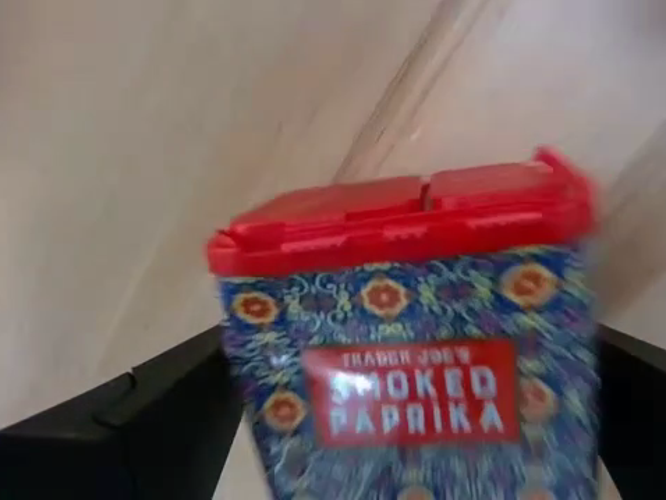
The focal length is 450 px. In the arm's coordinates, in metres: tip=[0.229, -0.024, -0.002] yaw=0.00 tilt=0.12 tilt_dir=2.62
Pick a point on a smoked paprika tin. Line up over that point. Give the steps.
Smoked paprika tin: at (406, 375)
Going straight down, the gripper lands at: (409, 332)
Gap right in the picture ~ 0.000 m
Gap up in the picture ~ 0.007 m (measured in the arm's xy plane; from this camera angle, the point appears below the landing spot)
Picture right, in the arm's axes = (cos(yaw), sin(yaw)) = (cos(0.00), sin(0.00)) = (1.000, 0.000)
Picture up, in the arm's axes = (-sin(yaw), cos(yaw)) = (0.000, 1.000)
Move = gap right * picture right + gap up * picture up = 0.000 * (1.000, 0.000) + 0.007 * (0.000, 1.000) = (0.000, 0.007) m
Goal = tip + move = (0.229, -0.024) + (0.000, 0.007) = (0.229, -0.017) m
Length of the move = sqrt(0.000**2 + 0.007**2) = 0.007 m
Lined up already (within 0.02 m)? 0.007 < 0.02, so yes
